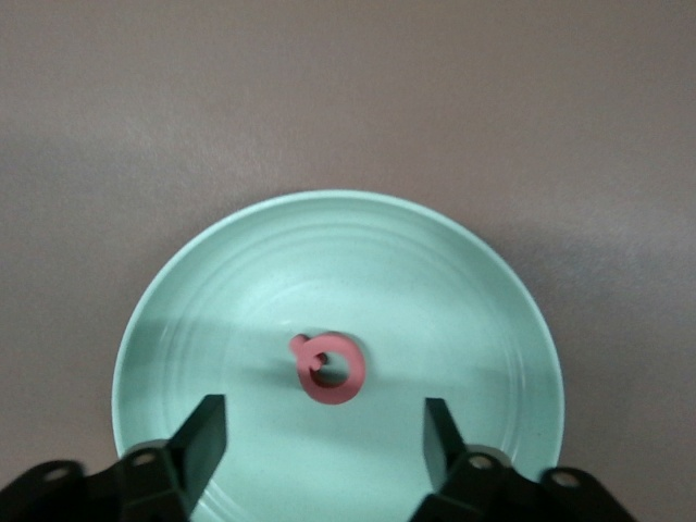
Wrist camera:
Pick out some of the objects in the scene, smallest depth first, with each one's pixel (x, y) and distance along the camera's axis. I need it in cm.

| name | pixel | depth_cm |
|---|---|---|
| pink ring | [309, 353] | 19.9 |
| mint green plate | [432, 310] | 19.9 |

